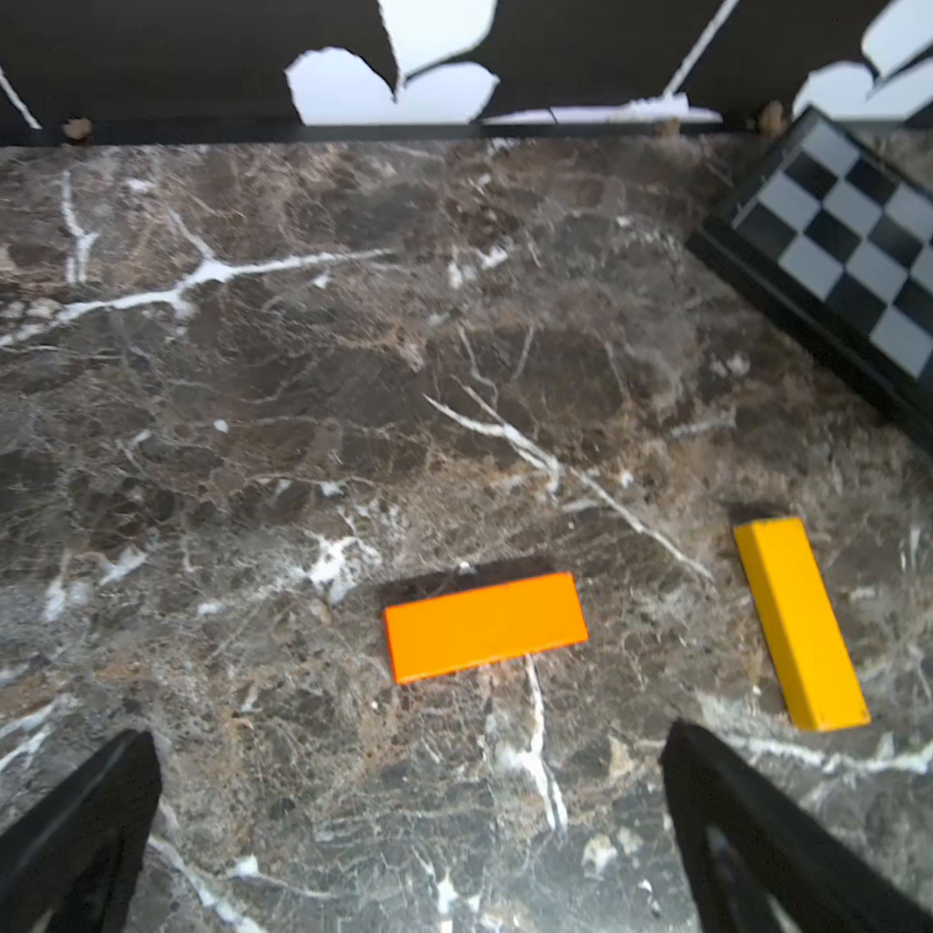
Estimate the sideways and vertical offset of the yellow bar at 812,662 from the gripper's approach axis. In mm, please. Right 192mm, down 105mm
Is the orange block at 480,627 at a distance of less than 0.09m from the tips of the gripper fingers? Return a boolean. False
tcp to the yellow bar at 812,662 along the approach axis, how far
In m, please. About 0.115m
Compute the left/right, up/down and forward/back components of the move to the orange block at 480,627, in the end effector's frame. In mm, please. Right 34mm, down 79mm, forward 110mm
